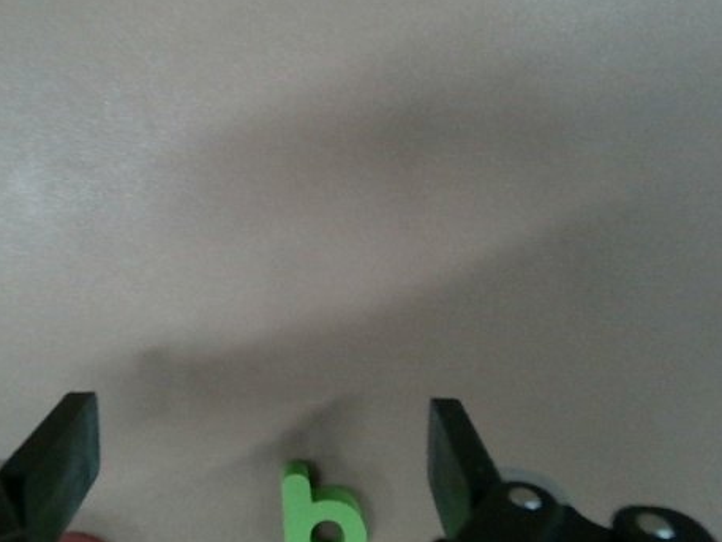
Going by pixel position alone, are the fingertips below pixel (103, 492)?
No.
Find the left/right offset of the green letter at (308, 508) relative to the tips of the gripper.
0.5 in right.
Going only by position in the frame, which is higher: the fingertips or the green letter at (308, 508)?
The fingertips.
